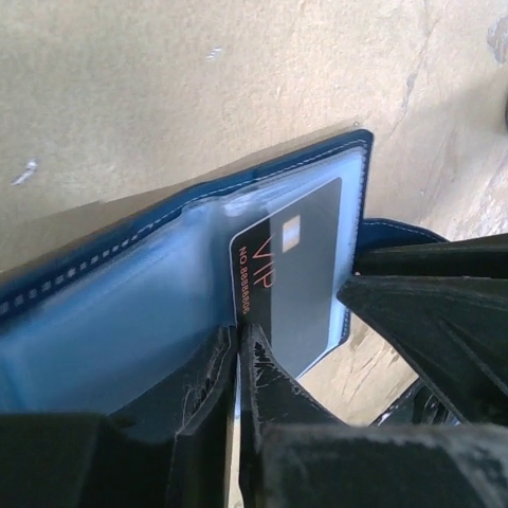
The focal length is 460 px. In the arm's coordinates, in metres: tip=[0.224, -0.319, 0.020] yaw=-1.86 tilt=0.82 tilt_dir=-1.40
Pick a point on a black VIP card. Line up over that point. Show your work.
Black VIP card: at (285, 248)
Where the gripper would land: (213, 317)
Gap right in the picture ~ 0.021 m
Gap up in the picture ~ 0.024 m
Picture right, in the arm's axes = (cos(yaw), sin(yaw)) = (cos(-1.86), sin(-1.86)) = (-0.285, -0.958)
Picture up, in the arm's axes = (-sin(yaw), cos(yaw)) = (0.958, -0.285)
Move = gap right * picture right + gap up * picture up = 0.021 * (-0.285, -0.958) + 0.024 * (0.958, -0.285) = (0.017, -0.027) m
Goal = tip + move = (0.224, -0.319) + (0.017, -0.027) = (0.241, -0.346) m
Distance to move = sqrt(0.017**2 + (-0.027)**2) = 0.032 m
Lined up before the move (within 0.02 m)? 0.032 >= 0.02, so no
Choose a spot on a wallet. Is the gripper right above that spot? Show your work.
Wallet: at (229, 256)
Where the gripper would land: (213, 317)
Gap right in the picture ~ -0.003 m
Gap up in the picture ~ 0.030 m
Picture right, in the arm's axes = (cos(yaw), sin(yaw)) = (cos(-1.86), sin(-1.86)) = (-0.285, -0.958)
Picture up, in the arm's axes = (-sin(yaw), cos(yaw)) = (0.958, -0.285)
Move = gap right * picture right + gap up * picture up = -0.003 * (-0.285, -0.958) + 0.030 * (0.958, -0.285) = (0.030, -0.006) m
Goal = tip + move = (0.224, -0.319) + (0.030, -0.006) = (0.254, -0.325) m
Distance to move = sqrt(0.030**2 + (-0.006)**2) = 0.031 m
Lined up (within 0.02 m)? 0.031 >= 0.02, so no
